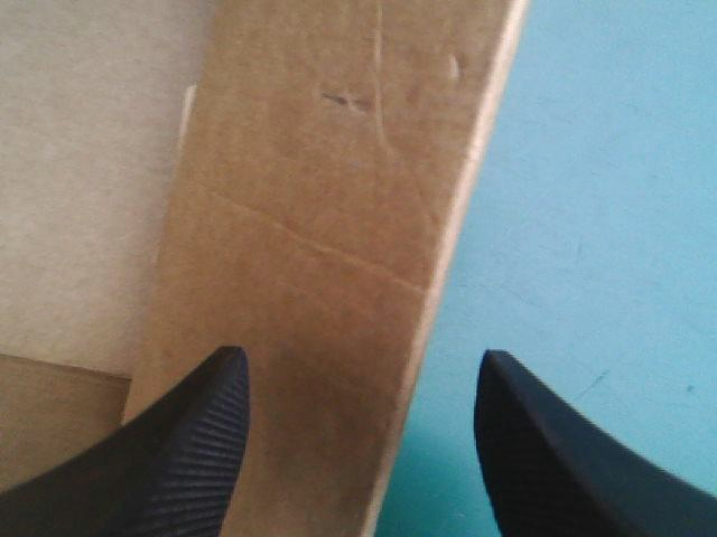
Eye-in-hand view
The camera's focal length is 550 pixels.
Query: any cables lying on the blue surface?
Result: No, none visible
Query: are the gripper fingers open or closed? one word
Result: Open
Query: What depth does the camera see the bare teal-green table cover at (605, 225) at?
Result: approximately 215 mm
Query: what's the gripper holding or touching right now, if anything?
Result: It doesn't appear to be holding anything; the black fingers are apart with the cardboard edge between them.
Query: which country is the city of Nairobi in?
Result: Kenya
